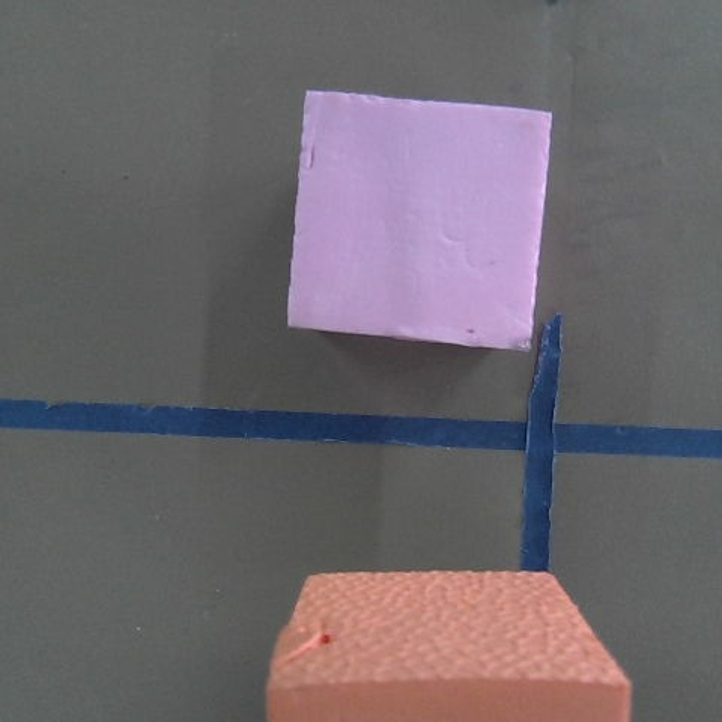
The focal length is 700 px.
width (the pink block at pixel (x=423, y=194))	2.4 in
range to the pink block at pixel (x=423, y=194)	6.9 in
